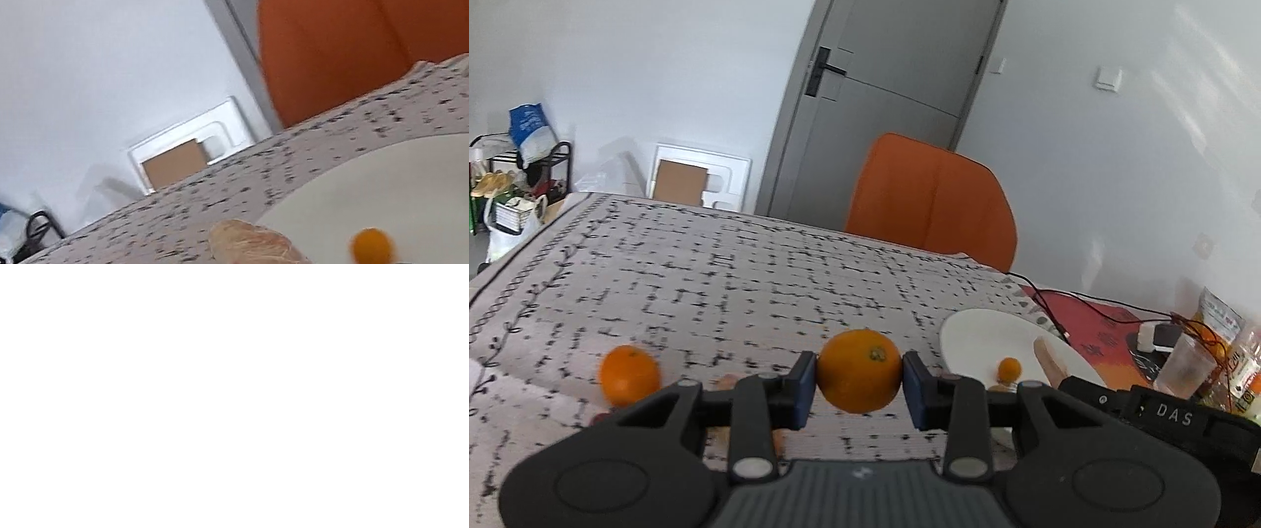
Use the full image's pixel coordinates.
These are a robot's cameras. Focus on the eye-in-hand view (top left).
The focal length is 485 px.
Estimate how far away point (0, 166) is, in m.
1.827
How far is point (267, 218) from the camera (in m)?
0.315
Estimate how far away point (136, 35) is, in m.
1.651
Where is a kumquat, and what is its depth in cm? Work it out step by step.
Location: (371, 244)
Edge pixels: (351, 258), (393, 244)
Apparent span = sqrt((393 - 351)^2 + (258 - 244)^2) = 44 px
Physical span: about 2.4 cm
Distance = focal length * physical span / apparent span = 485 * 2.4 / 44 = 26.5 cm
